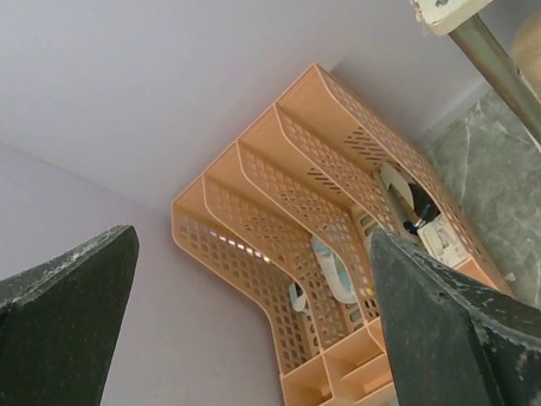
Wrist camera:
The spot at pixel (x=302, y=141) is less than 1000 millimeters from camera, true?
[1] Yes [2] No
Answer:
[1] Yes
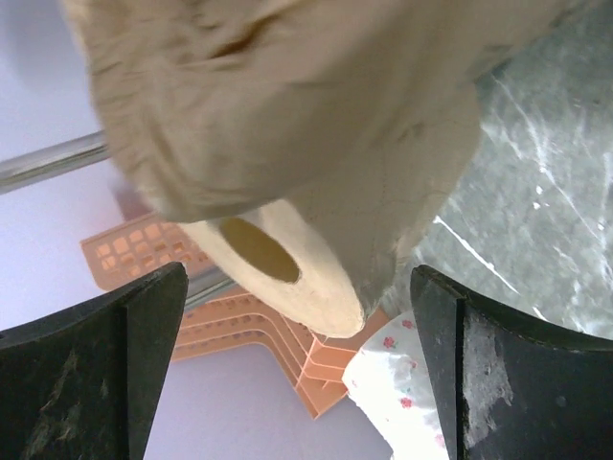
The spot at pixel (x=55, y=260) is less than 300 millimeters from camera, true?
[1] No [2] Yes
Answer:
[1] No
